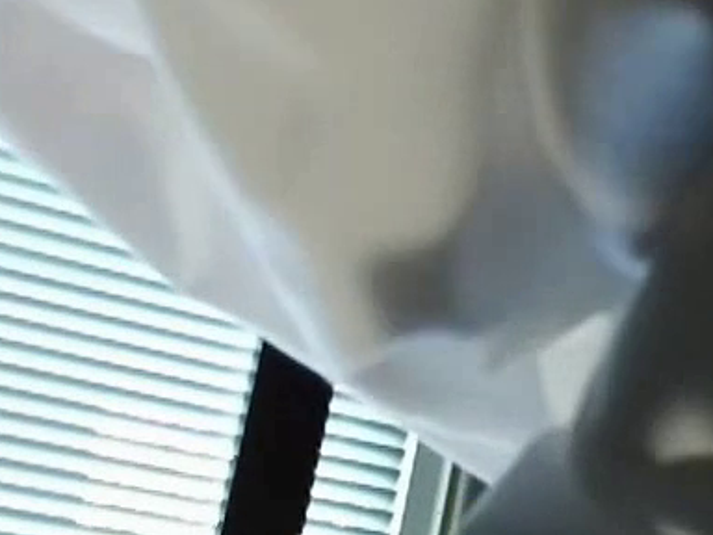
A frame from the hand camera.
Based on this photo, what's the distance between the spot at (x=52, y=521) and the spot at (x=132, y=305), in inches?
8.9 in

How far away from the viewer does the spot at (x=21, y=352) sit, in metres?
1.378 m

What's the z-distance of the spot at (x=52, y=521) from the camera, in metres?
1.362 m

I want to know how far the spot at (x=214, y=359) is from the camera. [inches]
56.4 in

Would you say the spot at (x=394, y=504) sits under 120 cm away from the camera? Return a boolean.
false

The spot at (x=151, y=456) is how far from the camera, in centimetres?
140.0 cm

